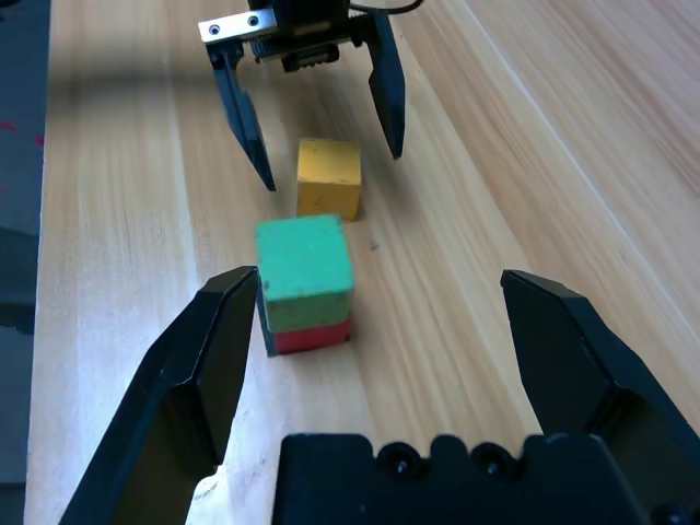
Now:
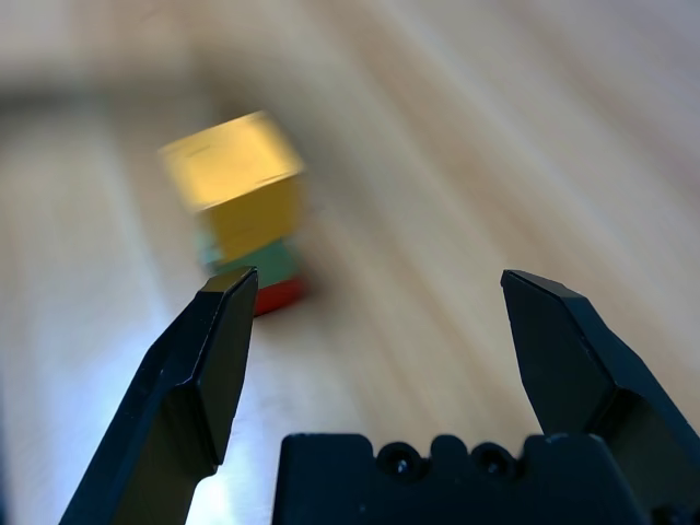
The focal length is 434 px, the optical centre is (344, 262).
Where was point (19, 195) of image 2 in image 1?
[78, 181]
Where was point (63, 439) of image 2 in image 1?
[83, 443]
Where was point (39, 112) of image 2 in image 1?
[110, 99]
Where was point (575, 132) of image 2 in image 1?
[654, 198]
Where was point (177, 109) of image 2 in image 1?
hidden
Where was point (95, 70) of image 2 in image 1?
[169, 64]
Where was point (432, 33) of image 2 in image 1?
[513, 69]
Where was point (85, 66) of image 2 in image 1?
[161, 58]
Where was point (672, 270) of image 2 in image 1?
out of view
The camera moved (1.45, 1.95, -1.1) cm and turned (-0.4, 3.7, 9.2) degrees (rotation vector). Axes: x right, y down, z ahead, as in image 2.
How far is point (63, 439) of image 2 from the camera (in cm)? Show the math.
In image 1: (83, 443)
Lens distortion: small
Corrected for the turn = (83, 443) rotated by (0.4, -3.7, -9.2) degrees = (78, 490)
Disparity in y = 490 − 439 = 51 px
Pixels from centre = 490 − 262 = 228 px
Depth = (focal length × move down − pixels from centre × move ahead) / disparity = (434 × 1.95 − 228 × (-1.1)) / 51 = (846.3 − (-250.8)) / 51 = 1097.1 / 51 = 21.5 cm
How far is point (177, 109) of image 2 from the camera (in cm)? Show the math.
In image 1: hidden, so can't triangulate
Depth by eye ≈ 33.8 cm
